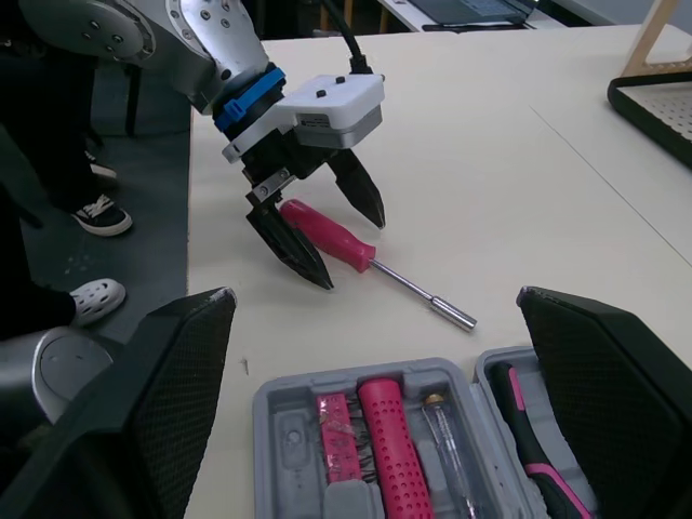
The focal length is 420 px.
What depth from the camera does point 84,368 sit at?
0.32 m

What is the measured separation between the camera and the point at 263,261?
12.71 inches

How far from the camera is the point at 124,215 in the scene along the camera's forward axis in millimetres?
1237

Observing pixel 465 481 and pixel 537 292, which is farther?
pixel 465 481

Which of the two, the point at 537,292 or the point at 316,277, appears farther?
the point at 316,277

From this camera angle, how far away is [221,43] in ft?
0.84

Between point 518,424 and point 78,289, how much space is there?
1130 mm

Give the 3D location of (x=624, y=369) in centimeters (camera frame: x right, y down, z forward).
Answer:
(4.3, 1.7, 6.5)

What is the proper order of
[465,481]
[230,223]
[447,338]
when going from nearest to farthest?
[465,481], [447,338], [230,223]

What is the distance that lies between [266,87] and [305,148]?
4.6 cm

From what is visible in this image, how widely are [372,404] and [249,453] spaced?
72mm

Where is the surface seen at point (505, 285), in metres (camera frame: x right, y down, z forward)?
(0.117, 0.018, 0.310)

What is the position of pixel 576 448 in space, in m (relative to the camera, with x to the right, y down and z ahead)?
(0.044, 0.036, 0.079)

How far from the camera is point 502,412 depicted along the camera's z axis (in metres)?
0.23

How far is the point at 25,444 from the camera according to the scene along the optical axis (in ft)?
0.93

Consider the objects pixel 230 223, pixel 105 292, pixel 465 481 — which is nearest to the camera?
pixel 465 481

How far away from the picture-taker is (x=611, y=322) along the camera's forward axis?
71 mm

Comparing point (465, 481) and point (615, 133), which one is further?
point (615, 133)

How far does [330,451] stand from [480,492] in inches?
3.02

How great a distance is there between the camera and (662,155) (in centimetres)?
43.3

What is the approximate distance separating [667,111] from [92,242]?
1333mm

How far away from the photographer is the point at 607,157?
427 millimetres

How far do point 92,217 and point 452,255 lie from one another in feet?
3.92
